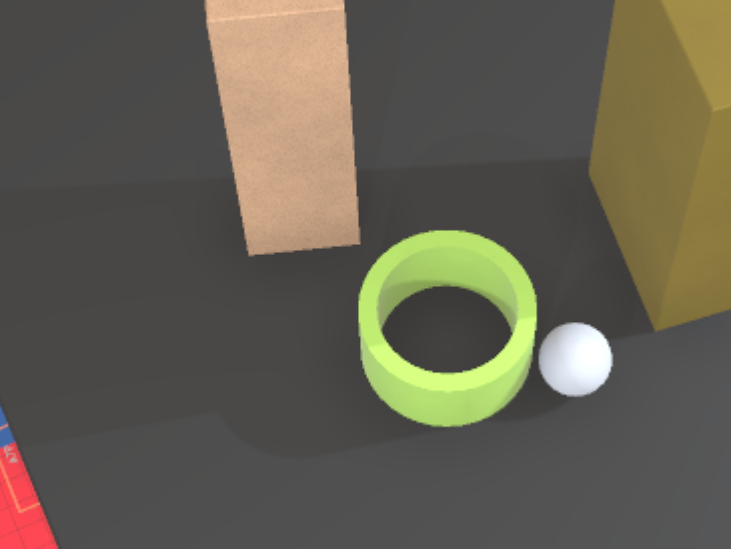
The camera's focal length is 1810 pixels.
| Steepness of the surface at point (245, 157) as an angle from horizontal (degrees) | 90 degrees |
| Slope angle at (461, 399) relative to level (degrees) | 89 degrees |
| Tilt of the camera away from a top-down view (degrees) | 27 degrees |
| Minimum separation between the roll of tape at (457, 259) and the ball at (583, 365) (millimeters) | 4 millimeters |
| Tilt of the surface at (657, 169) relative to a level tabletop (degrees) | 90 degrees |
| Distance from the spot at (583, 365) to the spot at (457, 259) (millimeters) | 94 millimeters |
